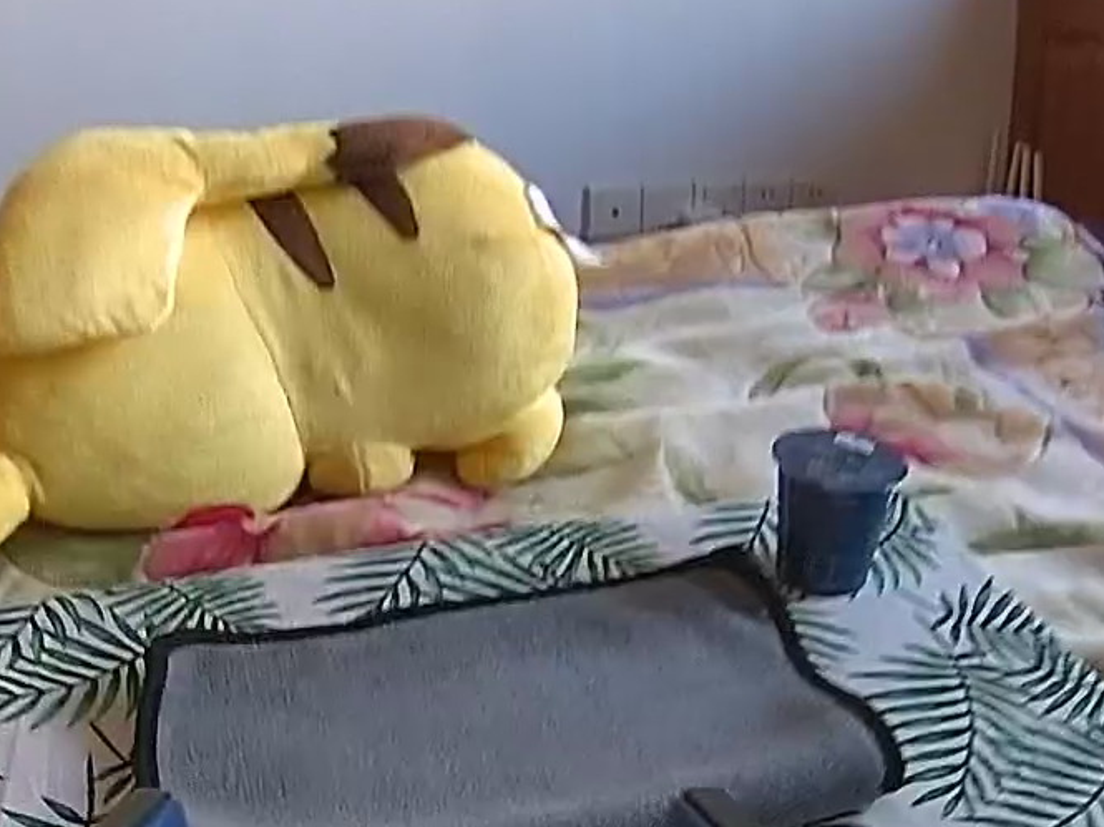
Question: Suppose the camera were aimed squarely at the yellow plush toy. Which way, right or left, should it pan to center the dark blue cup?
Answer: right

Question: If this camera image were flipped horizontally once, which side of the dark blue cup would the yellow plush toy be on: right or left?
Answer: right

